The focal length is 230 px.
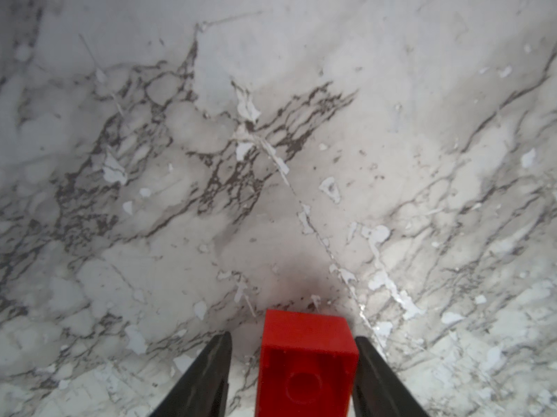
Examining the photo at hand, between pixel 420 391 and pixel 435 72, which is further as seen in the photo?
pixel 420 391

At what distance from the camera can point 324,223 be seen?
92 millimetres

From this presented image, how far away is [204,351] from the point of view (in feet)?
0.27

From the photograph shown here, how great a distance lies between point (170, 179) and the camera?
91mm

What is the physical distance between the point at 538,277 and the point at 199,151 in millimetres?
147

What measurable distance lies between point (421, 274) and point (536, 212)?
0.05 meters

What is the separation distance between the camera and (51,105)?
0.09 meters

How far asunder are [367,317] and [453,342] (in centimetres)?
4.0

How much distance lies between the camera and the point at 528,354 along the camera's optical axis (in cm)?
9.9

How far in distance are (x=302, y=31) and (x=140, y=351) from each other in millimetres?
136

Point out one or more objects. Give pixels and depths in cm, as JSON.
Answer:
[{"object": "red brick", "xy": [305, 361], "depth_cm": 8.0}]

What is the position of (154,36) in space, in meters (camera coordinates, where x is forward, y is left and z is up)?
(0.083, 0.042, 0.056)

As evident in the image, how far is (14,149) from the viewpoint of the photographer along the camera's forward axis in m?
0.09

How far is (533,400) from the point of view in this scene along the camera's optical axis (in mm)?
103

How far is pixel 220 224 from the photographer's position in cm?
9.3

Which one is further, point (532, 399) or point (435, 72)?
point (532, 399)

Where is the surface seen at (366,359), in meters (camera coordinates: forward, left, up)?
(0.073, -0.028, -0.046)
